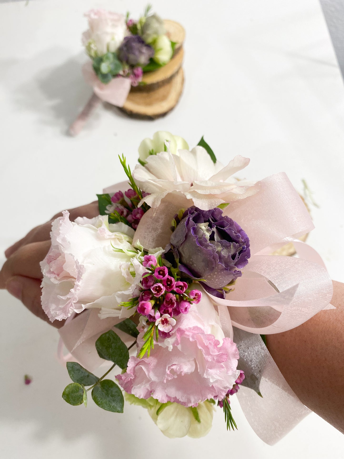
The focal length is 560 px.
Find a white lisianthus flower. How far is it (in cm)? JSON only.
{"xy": [192, 178], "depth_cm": 26.9}
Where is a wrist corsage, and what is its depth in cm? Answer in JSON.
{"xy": [186, 290], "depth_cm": 25.6}
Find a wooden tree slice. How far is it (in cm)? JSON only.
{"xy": [155, 99], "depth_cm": 50.5}
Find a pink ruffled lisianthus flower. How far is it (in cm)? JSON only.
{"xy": [186, 361], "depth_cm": 24.4}
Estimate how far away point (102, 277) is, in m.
0.255
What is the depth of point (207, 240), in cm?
24.3
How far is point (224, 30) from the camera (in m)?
0.572
